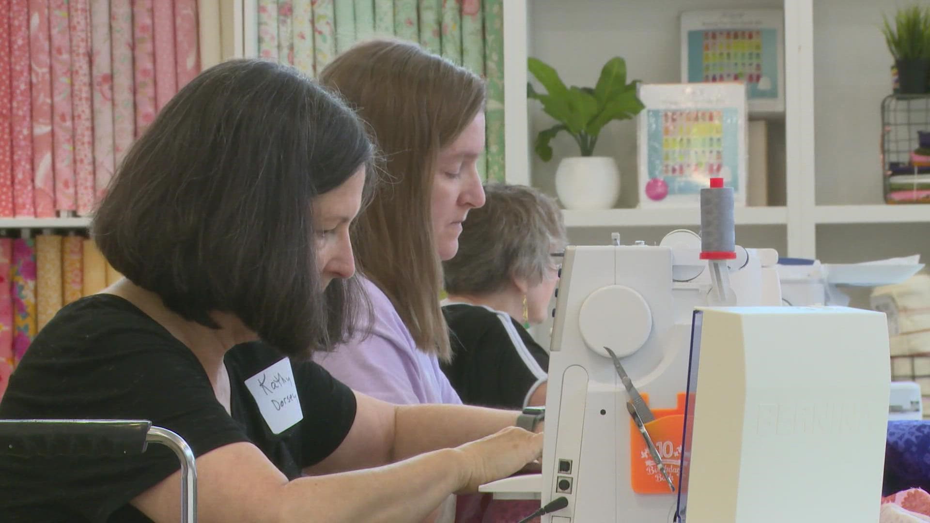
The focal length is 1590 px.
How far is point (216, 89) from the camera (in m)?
1.48
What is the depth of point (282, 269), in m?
1.47
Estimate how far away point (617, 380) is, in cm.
148.5
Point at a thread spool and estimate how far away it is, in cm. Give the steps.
Pixel: (717, 222)
Opposite edges: (716, 178), (718, 259)
Apparent size = sqrt((718 - 716)^2 + (259 - 178)^2) = 81 px
Physical size ≈ 7.2 cm
Distance = focal length * physical size / apparent size = 1590 * 7.2 / 81 = 141.3 cm
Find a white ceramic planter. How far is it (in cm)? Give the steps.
Pixel: (588, 182)
Opposite edges: (555, 182), (619, 182)
Apparent size = 619 - 555 = 64 px
Physical size ≈ 11.0 cm
Distance = focal length * physical size / apparent size = 1590 * 11.0 / 64 = 273.3 cm
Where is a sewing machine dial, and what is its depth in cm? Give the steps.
Pixel: (615, 320)
Opposite edges: (579, 318), (651, 323)
Apparent size = sqrt((651 - 579)^2 + (323 - 318)^2) = 72 px
Physical size ≈ 6.8 cm
Distance = focal length * physical size / apparent size = 1590 * 6.8 / 72 = 150.2 cm
